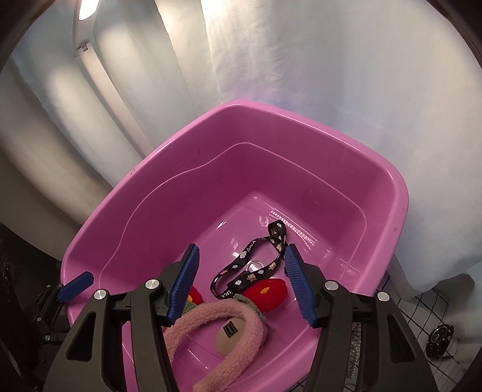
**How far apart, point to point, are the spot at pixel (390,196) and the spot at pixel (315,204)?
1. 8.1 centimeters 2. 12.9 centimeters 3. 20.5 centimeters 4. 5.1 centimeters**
2

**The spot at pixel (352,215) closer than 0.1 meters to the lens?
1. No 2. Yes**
1

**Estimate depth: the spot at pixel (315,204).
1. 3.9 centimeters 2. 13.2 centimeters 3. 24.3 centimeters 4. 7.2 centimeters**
3

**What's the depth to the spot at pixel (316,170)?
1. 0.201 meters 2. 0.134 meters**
1

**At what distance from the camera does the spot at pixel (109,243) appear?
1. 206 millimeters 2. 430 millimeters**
1

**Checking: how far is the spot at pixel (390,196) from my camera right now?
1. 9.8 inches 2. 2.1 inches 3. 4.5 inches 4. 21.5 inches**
3

